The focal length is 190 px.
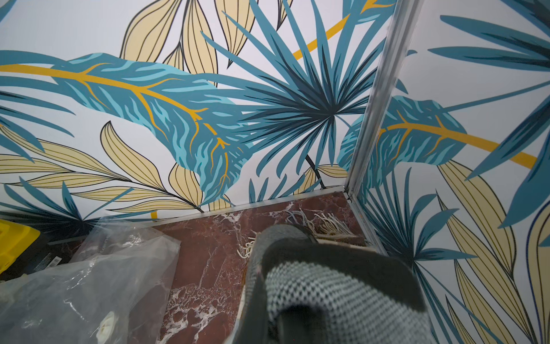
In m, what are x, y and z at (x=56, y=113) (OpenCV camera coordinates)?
(-0.439, -0.107, 0.396)

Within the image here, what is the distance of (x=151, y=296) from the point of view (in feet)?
1.63

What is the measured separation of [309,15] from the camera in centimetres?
35.9

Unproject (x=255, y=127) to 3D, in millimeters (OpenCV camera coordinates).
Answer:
(-37, -101, 496)

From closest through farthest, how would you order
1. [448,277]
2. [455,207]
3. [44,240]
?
[455,207] < [448,277] < [44,240]

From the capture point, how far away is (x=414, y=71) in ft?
1.26

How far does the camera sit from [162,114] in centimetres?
43.5

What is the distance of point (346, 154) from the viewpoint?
0.61 m

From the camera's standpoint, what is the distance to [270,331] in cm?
6.3

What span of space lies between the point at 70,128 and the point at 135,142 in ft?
0.40

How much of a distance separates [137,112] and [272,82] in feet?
0.99

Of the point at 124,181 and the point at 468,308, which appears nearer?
the point at 468,308

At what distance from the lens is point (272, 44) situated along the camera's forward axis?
0.38 m

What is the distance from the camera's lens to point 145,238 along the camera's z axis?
0.61 meters

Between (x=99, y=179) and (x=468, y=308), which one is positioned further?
(x=99, y=179)

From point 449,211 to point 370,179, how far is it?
0.25 m

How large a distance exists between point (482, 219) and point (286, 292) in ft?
1.30

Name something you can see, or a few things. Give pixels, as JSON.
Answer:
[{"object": "blanket", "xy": [327, 292]}]
